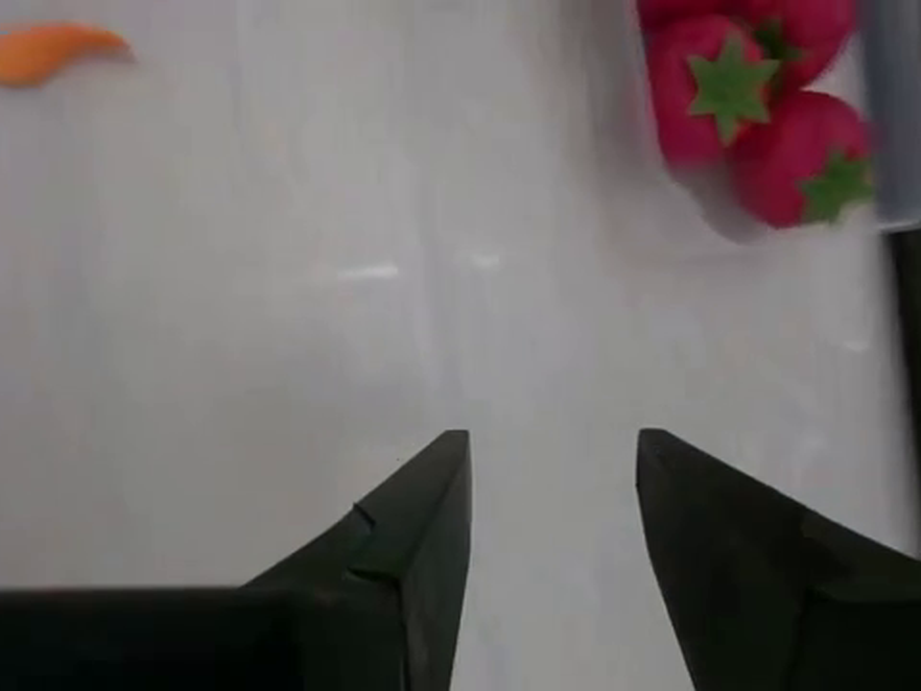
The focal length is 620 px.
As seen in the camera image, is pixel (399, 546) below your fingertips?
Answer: yes
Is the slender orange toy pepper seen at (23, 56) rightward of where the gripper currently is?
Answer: no
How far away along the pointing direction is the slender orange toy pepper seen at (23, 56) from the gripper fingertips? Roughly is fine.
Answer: 18 centimetres
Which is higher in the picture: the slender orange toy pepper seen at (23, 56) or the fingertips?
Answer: the slender orange toy pepper seen at (23, 56)
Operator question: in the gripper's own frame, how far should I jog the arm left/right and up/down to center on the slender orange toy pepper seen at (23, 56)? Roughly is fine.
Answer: left by 20 centimetres; up by 8 centimetres
